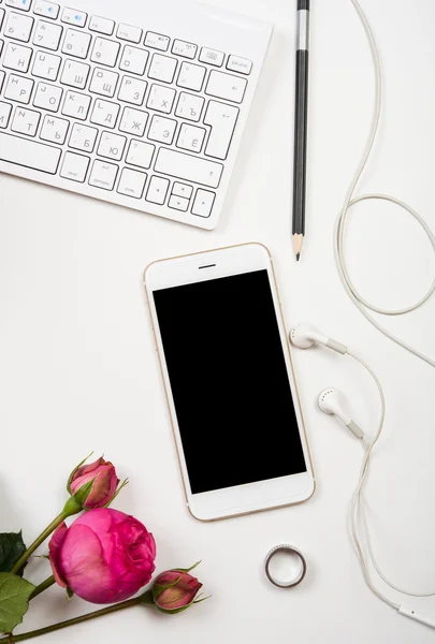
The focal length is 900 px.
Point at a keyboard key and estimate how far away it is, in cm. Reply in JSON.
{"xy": [188, 167], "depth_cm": 54.2}
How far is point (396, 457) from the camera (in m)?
0.565
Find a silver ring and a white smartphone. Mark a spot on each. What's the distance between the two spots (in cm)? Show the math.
Silver ring: at (285, 550), depth: about 55.1 cm
White smartphone: at (230, 381), depth: about 56.1 cm
Offset in the image plane: about 10.8 cm
Depth offset = 56.1 - 55.1 = 1.0 cm
Distance = sqrt(offset in the image plane^2 + depth offset^2) = sqrt(10.8^2 + 1.0^2) = 10.8 cm
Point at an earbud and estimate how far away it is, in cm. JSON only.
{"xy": [312, 337], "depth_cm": 54.8}
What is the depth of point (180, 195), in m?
0.544
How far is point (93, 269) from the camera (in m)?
0.558
